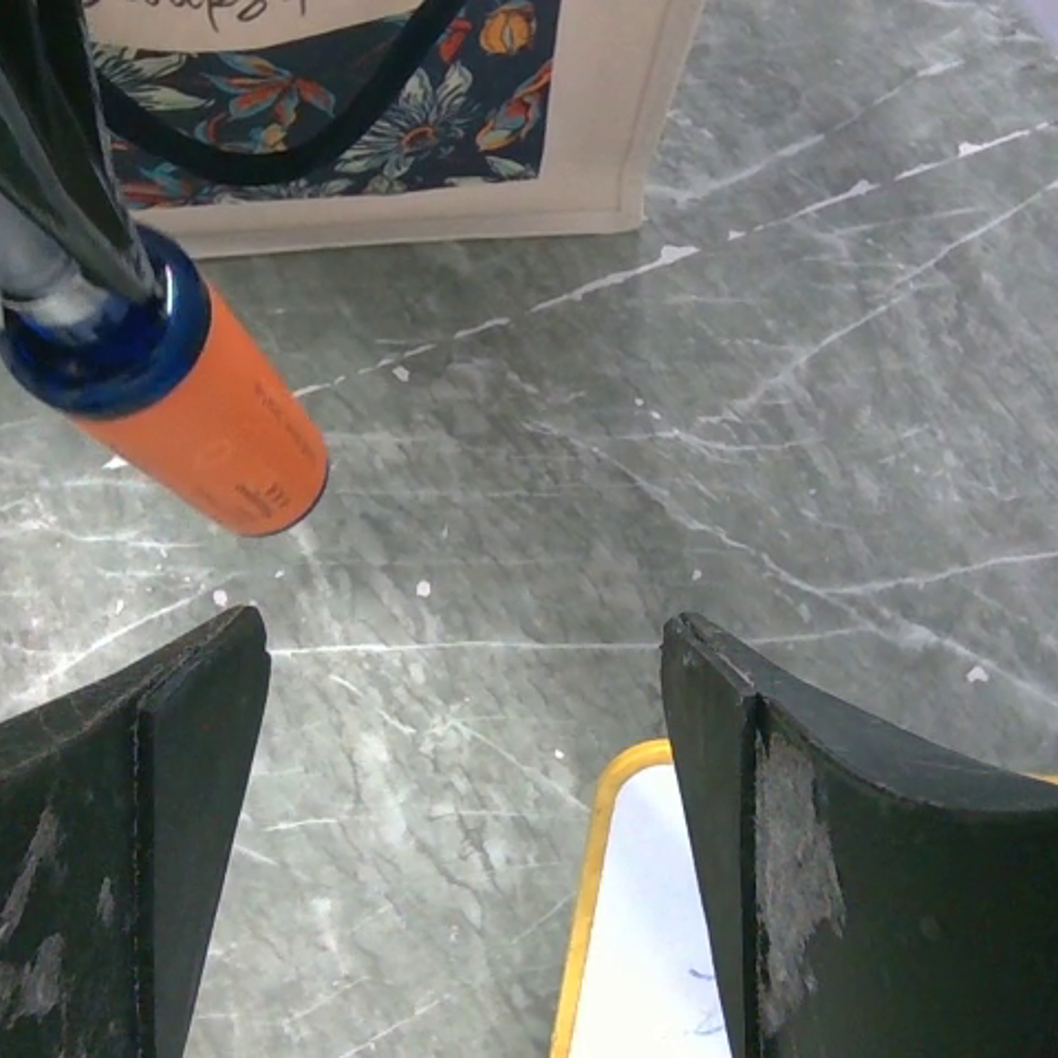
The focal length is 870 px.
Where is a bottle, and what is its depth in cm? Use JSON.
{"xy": [164, 380], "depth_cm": 22.4}
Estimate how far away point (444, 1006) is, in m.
0.359
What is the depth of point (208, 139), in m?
0.371
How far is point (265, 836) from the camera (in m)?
0.375
